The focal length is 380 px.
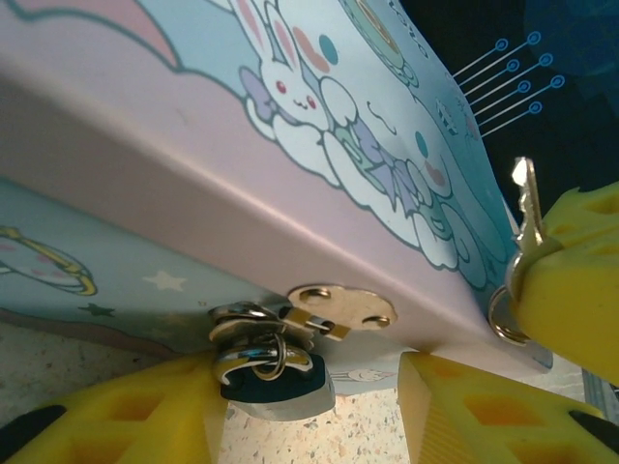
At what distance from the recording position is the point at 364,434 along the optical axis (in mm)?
147

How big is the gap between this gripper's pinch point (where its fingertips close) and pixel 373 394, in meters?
0.080

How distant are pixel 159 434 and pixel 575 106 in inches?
26.65

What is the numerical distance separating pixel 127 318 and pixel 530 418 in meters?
0.078

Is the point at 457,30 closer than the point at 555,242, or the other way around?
the point at 555,242

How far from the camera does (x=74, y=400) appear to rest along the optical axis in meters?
0.066

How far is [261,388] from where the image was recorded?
0.082m

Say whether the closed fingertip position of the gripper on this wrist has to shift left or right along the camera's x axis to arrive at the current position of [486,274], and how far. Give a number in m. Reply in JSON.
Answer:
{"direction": "right", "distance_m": 0.042}

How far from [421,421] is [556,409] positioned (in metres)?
0.025

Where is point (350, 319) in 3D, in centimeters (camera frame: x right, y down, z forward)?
(0.8, 1.6, 6.9)

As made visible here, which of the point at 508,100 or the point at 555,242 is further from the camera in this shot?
the point at 508,100

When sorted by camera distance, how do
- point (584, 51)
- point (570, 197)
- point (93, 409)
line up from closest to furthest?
point (93, 409) < point (570, 197) < point (584, 51)

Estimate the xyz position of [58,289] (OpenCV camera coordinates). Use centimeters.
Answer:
(-4.6, 1.1, 6.9)

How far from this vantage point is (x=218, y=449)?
84 mm

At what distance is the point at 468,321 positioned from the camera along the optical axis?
7.3 centimetres

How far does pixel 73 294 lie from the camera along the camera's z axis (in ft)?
0.229

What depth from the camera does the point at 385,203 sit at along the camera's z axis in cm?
6.8

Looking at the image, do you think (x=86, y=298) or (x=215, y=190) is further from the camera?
(x=86, y=298)

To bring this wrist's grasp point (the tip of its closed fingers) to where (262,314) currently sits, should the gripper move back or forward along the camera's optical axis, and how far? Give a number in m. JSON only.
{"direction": "back", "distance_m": 0.020}

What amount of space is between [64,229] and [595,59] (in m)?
0.686

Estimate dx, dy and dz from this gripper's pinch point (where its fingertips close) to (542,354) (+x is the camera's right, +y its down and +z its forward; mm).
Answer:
(61, -2, 6)

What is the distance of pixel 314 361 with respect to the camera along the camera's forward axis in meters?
0.087

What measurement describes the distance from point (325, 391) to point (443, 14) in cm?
69.3

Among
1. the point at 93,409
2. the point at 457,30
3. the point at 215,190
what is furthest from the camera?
the point at 457,30

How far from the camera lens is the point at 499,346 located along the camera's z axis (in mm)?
81

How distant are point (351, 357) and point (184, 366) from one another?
4.2cm

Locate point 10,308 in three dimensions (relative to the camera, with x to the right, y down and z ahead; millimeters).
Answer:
(-61, 16, 75)
